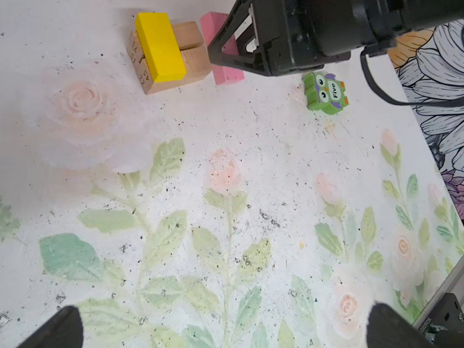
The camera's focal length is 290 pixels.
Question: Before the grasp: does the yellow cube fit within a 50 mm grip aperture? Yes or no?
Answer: Yes.

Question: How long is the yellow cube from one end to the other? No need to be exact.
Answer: 65 mm.

